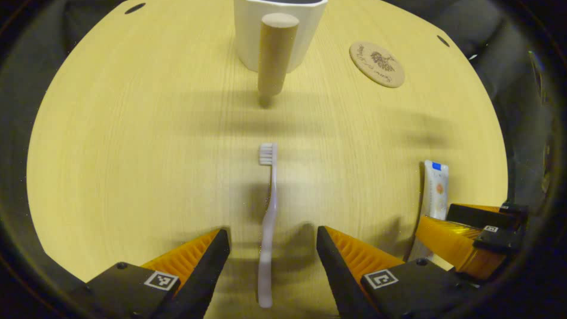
[request] I need to know: is the cork coaster near (377, 64) over 11cm from the camera?
[reply] yes
[request] Pick the farther one: the toothbrush near (268, 228) or the surface at (342, 90).
[reply] the surface at (342, 90)
[request] Where along the depth axis is the tabletop near (123, 169), counting from the camera?
[reply] ~15.2cm
[request] What's the 3D distance the tabletop near (123, 169) to the surface at (189, 18)?
[reply] ~27.8cm
[request] Let me know whether the white cup near (248, 30) is farther from the camera than 30cm.
[reply] no
[request] Work out which of the surface at (161, 261) and the surface at (123, 230) is closer to the camera.
[reply] the surface at (161, 261)
[request] farther from camera: the surface at (287, 179) or the surface at (173, 281)?
[reply] the surface at (287, 179)
